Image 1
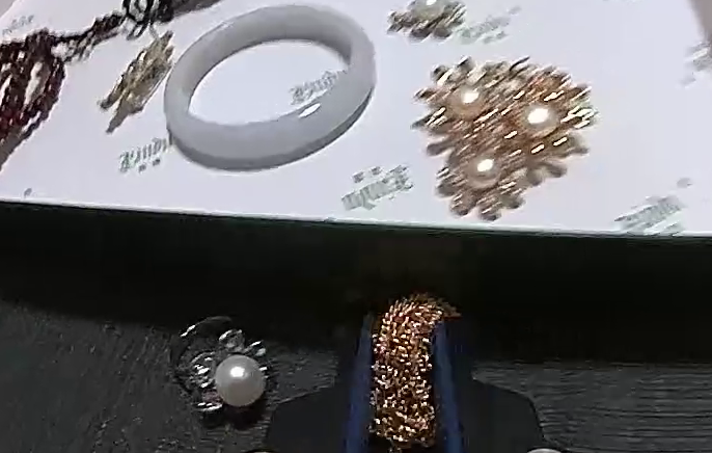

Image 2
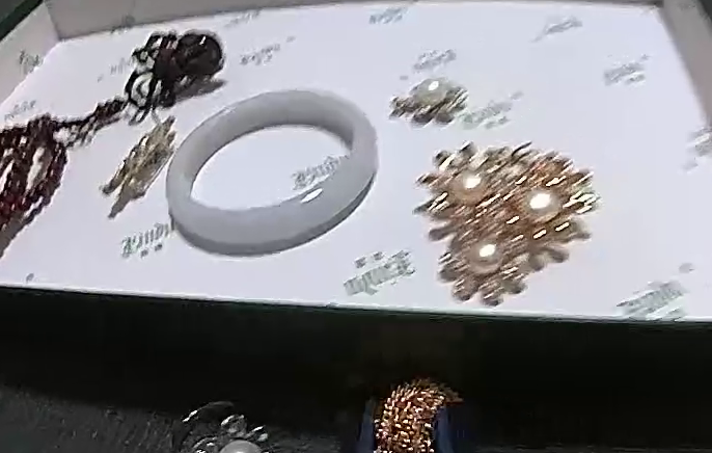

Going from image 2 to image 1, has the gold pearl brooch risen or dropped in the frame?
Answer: risen
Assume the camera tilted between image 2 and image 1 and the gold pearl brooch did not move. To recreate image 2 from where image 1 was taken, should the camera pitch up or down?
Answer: up
